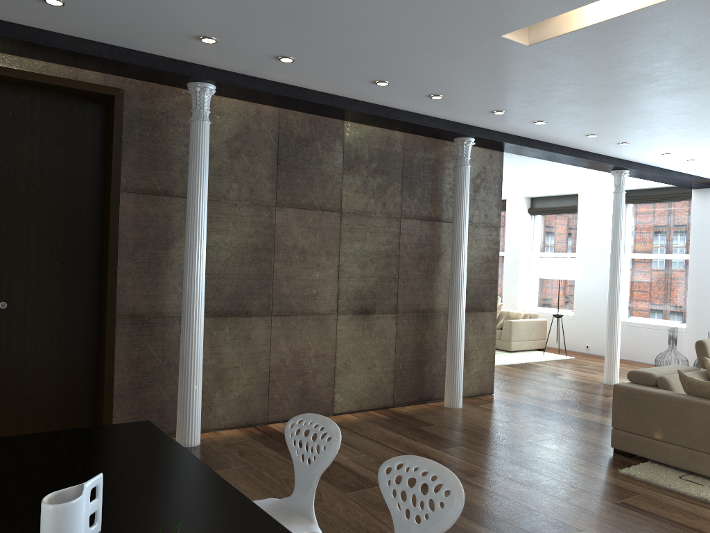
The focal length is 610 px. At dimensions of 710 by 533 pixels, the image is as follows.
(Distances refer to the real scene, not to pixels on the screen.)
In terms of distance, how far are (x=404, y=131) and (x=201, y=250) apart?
260cm

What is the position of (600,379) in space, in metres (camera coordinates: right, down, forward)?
(3.46, 1.60, 8.65)

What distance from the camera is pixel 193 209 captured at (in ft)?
16.1

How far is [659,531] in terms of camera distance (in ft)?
12.0

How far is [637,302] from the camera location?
10.9 meters

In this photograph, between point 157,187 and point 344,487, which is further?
point 157,187

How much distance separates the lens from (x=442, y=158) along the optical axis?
6779 millimetres

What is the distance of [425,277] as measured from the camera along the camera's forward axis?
669 cm

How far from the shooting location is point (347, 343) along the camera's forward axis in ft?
20.1

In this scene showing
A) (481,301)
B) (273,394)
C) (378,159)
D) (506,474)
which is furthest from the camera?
(481,301)

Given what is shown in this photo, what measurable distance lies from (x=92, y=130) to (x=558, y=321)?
848 centimetres

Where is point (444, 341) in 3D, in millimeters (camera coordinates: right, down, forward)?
(997, 834, 6878)

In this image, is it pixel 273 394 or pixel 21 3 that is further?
pixel 273 394

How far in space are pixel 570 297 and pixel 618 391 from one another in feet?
23.5

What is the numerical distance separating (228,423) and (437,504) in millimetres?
3717

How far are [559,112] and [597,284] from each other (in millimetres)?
6221

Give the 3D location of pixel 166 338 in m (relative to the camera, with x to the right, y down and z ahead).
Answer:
(-1.56, 0.59, 5.08)

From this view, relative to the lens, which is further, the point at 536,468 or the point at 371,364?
the point at 371,364

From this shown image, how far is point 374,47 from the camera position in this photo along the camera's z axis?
421 cm

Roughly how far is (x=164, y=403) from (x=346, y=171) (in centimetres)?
273

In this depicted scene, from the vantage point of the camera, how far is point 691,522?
3.80m

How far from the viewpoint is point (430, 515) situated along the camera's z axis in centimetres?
205

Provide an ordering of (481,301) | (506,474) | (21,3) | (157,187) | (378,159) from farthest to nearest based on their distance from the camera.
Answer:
(481,301) → (378,159) → (157,187) → (506,474) → (21,3)
